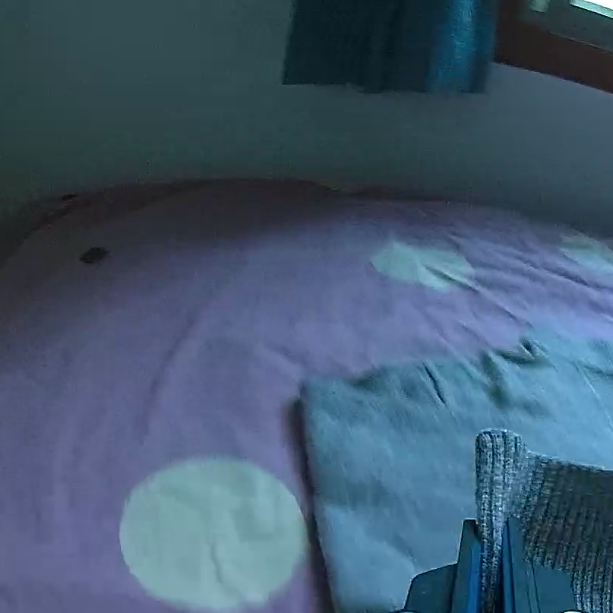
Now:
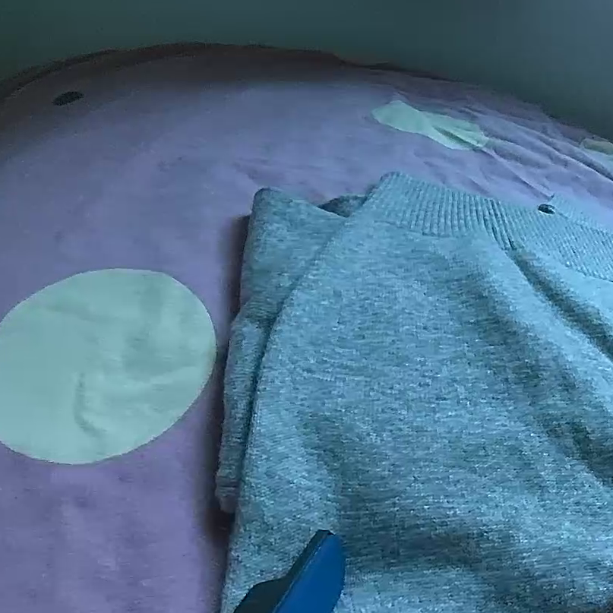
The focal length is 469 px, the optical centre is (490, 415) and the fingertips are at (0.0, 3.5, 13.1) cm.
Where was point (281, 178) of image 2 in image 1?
[310, 355]
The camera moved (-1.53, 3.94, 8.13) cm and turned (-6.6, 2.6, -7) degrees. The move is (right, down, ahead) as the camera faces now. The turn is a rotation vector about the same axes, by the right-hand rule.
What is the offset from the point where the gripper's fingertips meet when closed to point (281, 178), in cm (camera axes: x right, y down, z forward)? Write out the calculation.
In image 1: (310, 355)
Lens distortion: too large to triangulate
Estimated depth ≈ 22.0 cm
Right of the camera ≈ -11.7 cm
Down from the camera ≈ -13.3 cm
From the fingertips = (right, down, depth) - fingertips = (-11.7, -13.3, 22.0) - (0.0, 3.5, 13.1) = (-11.7, -16.8, 8.9) cm
Between the fingers? no
